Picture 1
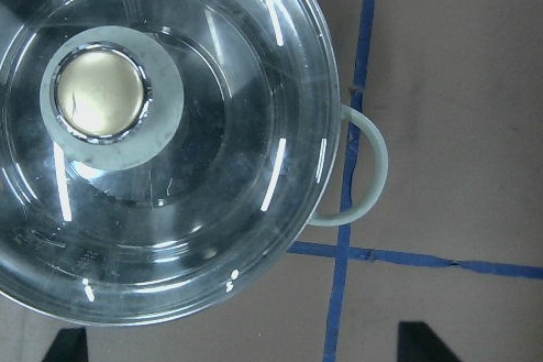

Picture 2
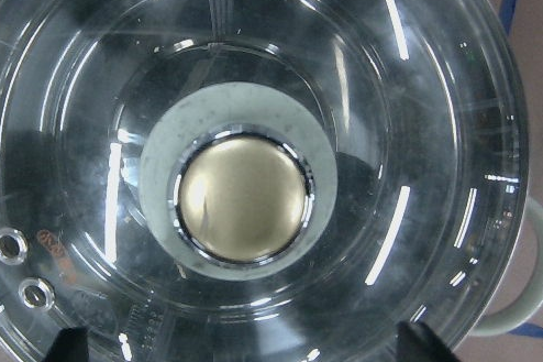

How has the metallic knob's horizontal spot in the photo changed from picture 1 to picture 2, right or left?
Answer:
right
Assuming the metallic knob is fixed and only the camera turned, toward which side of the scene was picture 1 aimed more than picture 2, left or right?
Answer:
right
